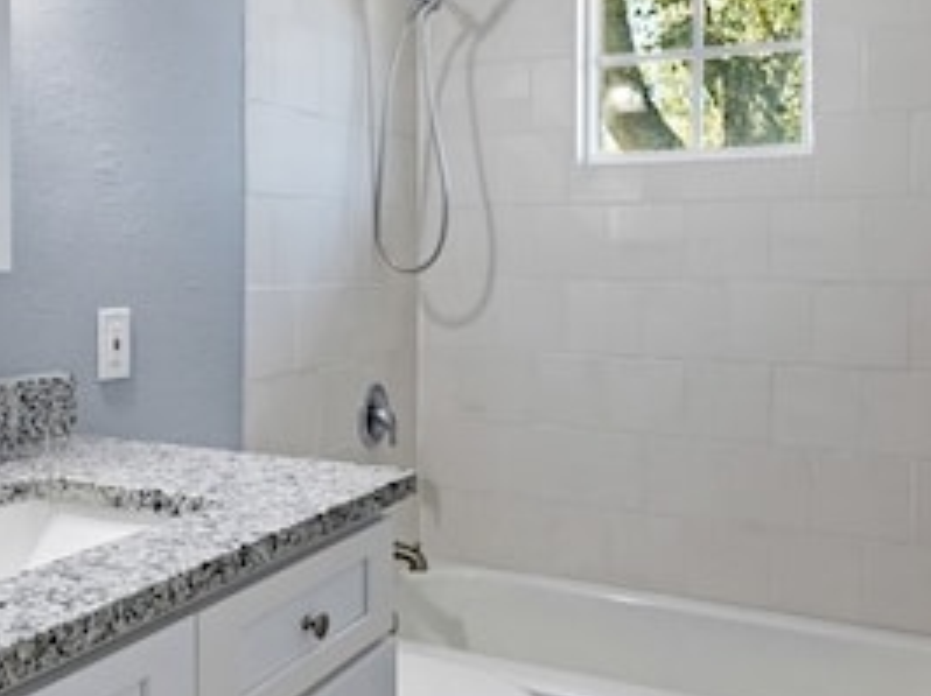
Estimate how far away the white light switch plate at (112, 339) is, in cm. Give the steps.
Edge pixels: (114, 306), (114, 381)
Real size ≈ 13.0 cm
Size in the image = 381 − 306 = 75 px
Focal length ≈ 1110 px
Depth = focal length × real size / size in the image = 1110 × 13.0 / 75 = 192.4 cm
